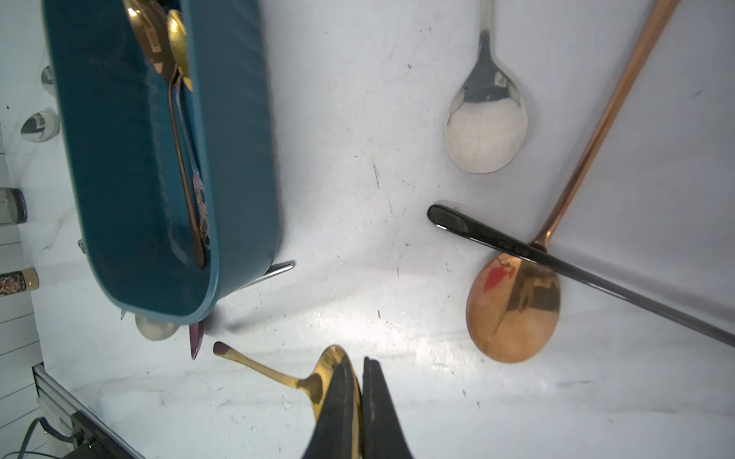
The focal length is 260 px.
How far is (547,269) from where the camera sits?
0.122m

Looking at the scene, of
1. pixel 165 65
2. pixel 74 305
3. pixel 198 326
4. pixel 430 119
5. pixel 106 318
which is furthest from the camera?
pixel 74 305

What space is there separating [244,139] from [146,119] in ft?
0.503

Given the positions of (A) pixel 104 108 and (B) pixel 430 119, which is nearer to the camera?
(B) pixel 430 119

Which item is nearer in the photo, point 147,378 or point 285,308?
point 285,308

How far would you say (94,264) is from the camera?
206 mm

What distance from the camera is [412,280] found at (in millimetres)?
158

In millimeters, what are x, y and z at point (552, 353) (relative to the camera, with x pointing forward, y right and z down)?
(131, 100, 59)

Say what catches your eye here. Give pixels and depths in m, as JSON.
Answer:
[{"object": "silver spoon", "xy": [485, 131], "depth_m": 0.120}, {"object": "black spoon", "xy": [557, 262], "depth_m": 0.124}, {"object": "gold spoon", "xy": [263, 367], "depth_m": 0.228}, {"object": "copper spoon", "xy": [513, 310], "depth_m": 0.120}]

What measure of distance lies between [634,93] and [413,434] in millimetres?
207

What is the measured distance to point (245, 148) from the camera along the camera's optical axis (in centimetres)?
15.8

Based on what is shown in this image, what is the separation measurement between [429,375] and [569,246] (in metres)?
0.104

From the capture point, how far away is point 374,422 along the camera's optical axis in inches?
2.57

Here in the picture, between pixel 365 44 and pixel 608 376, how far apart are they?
20.4 centimetres

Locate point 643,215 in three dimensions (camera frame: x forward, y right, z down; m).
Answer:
(0.109, 0.122, -0.006)

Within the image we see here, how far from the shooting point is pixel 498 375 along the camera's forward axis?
0.144m

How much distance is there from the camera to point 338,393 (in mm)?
69

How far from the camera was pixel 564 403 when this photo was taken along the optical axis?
0.432 feet
